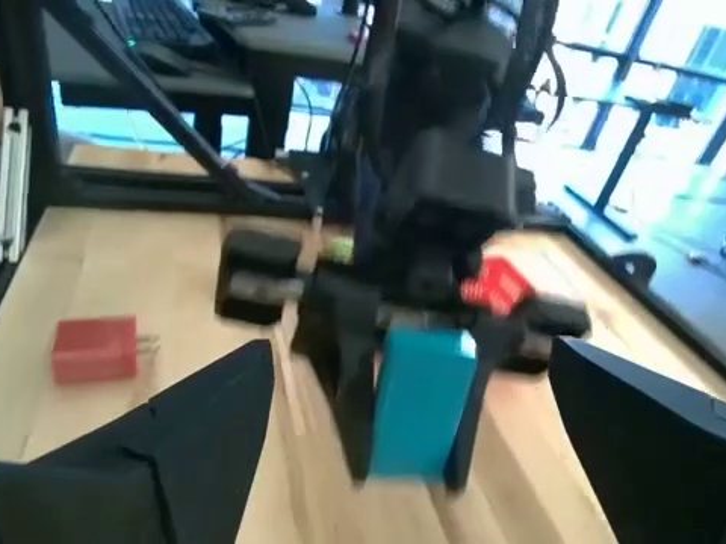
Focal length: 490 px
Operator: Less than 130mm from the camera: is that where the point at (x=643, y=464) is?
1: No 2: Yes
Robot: 2: Yes
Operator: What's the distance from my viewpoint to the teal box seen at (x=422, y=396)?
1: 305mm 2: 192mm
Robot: 2: 192mm
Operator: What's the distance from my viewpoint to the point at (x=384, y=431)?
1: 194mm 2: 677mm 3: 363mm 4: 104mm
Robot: 1: 194mm
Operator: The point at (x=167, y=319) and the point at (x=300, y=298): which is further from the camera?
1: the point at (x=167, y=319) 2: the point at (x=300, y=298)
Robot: 1: the point at (x=167, y=319)
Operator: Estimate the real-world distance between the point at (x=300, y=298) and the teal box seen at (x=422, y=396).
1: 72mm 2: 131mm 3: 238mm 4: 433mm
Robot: 1: 72mm
